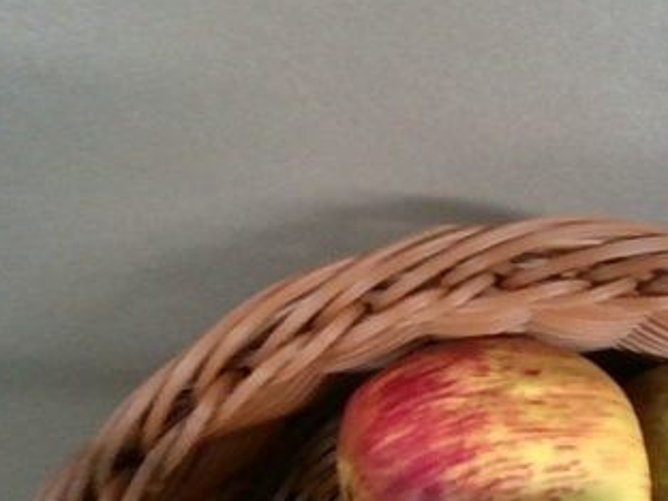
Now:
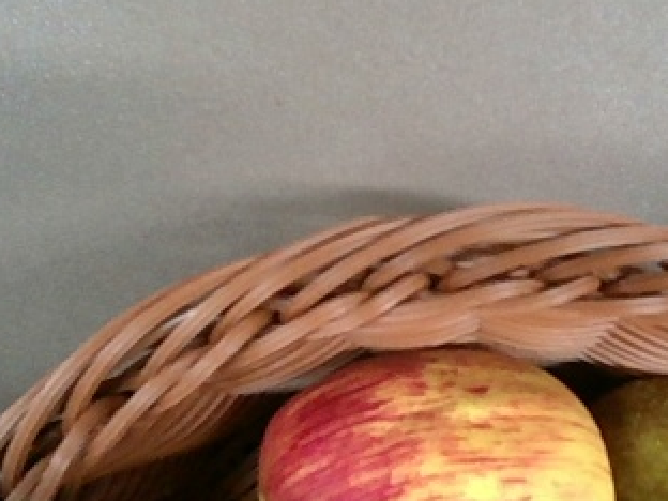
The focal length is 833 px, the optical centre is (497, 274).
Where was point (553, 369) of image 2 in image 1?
[589, 355]
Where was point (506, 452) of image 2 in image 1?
[558, 424]
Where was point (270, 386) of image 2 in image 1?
[351, 367]
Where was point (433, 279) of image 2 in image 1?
[498, 278]
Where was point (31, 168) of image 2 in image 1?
[139, 175]
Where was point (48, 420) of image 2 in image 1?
[182, 390]
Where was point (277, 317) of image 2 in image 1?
[369, 308]
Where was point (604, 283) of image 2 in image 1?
[640, 283]
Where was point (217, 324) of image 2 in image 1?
[321, 313]
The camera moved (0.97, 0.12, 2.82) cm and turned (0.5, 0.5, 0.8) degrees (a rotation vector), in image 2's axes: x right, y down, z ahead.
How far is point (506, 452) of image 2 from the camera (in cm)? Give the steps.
In image 1: (558, 424)
Lens distortion: small
With the camera's turn undone = (558, 424) rotated by (-0.5, -0.5, -0.8) degrees = (553, 431)
Parallax in x = 553 - 506 = 47 px
Pixels from centre = 553 - 497 = 56 px
Depth = (focal length · move right - pixels from centre · move ahead) / parallax = (833 · 0.97 - 56 · 2.82) / 47 = (808.01 - 157.92) / 47 = 650.09 / 47 = 13.8 cm
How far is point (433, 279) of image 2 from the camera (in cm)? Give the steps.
In image 1: (498, 278)
Lens distortion: small
With the camera's turn undone = (498, 278) rotated by (-0.5, -0.5, -0.8) degrees = (491, 285)
Parallax in x = 491 - 433 = 58 px
Pixels from centre = 491 - 497 = -6 px
Depth = (focal length · move right - pixels from centre · move ahead) / parallax = (833 · 0.97 - (-6) · 2.82) / 58 = (808.01 - (-16.92)) / 58 = 824.93 / 58 = 14.2 cm
